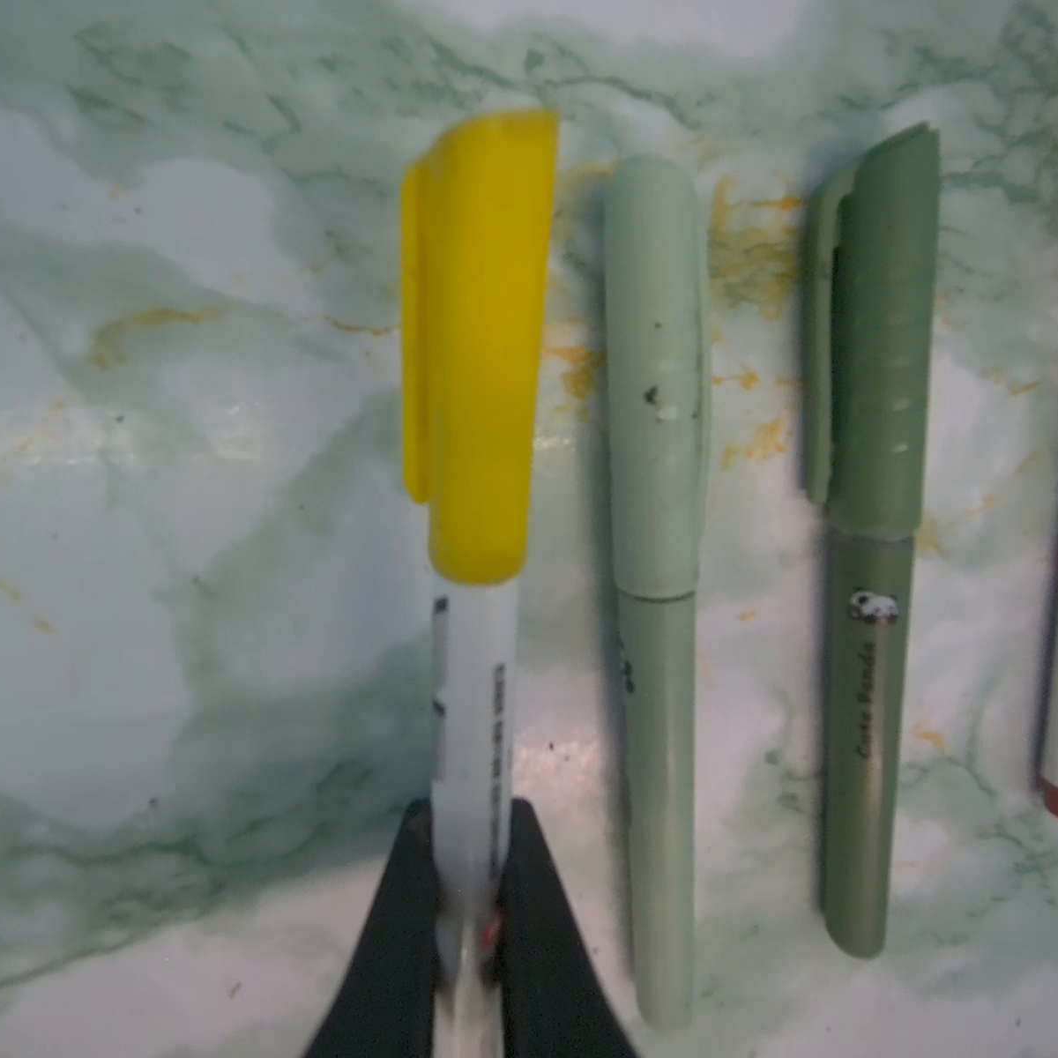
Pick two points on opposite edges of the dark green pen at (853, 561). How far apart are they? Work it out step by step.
Actual span ≈ 13.5 cm
Edges: (832, 937), (878, 144)
Span in pixels = √((878 - 832)² + (937 - 144)²) = 794 px
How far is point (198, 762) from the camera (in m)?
0.09
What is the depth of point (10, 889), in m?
0.09
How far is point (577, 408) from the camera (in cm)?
9.4
